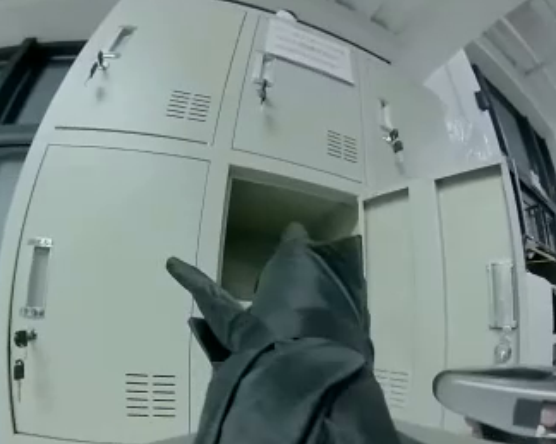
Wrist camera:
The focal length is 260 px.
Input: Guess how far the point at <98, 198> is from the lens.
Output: The point at <98, 198> sits about 33.5 cm away.
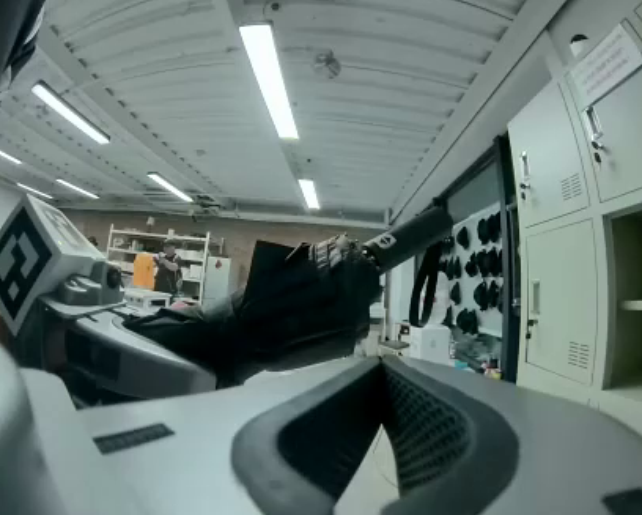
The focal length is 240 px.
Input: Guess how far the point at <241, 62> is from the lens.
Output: The point at <241, 62> sits about 163.7 cm away.
